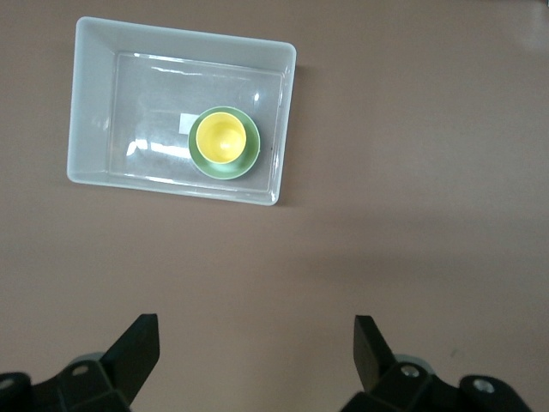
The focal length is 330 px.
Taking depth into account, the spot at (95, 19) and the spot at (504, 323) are 88.0 centimetres apart.
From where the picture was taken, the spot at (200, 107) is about 59.0 centimetres away.
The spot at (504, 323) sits 64.1 centimetres from the camera.
